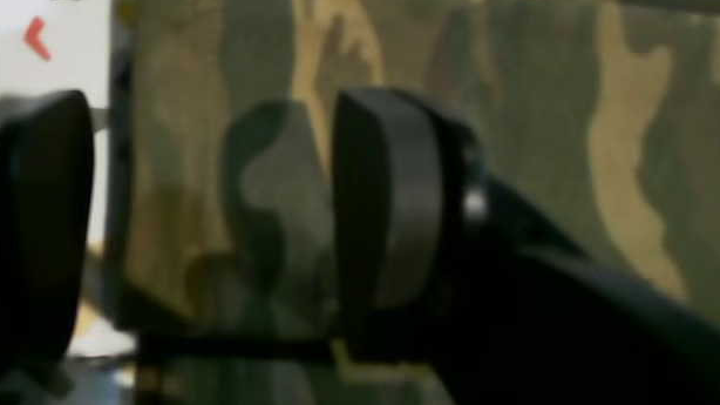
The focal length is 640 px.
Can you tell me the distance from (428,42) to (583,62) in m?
0.045

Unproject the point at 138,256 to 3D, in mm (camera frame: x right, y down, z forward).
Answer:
(-48, 12, 134)

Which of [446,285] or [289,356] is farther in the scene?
[289,356]

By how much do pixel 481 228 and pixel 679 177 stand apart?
0.124 m

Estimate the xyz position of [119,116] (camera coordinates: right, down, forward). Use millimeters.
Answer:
(-62, -22, 155)

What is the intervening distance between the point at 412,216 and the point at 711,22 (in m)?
0.157

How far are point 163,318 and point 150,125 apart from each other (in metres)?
0.043

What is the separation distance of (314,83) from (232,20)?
2.4 cm

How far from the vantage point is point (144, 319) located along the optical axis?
5.36 inches

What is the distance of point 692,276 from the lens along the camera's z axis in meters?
0.180

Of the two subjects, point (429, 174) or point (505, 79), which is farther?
point (505, 79)

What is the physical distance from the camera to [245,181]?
0.141 meters

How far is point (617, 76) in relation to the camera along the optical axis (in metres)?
0.188

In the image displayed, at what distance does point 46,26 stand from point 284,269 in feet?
0.293

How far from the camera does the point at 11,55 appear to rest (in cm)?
14.9

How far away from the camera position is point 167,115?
137 mm

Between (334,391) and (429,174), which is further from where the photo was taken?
(334,391)

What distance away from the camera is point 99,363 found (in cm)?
14.1

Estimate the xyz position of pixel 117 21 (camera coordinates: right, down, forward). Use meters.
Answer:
(-0.064, -0.048, 0.158)

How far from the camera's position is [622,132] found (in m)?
0.185

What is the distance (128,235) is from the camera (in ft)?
0.443
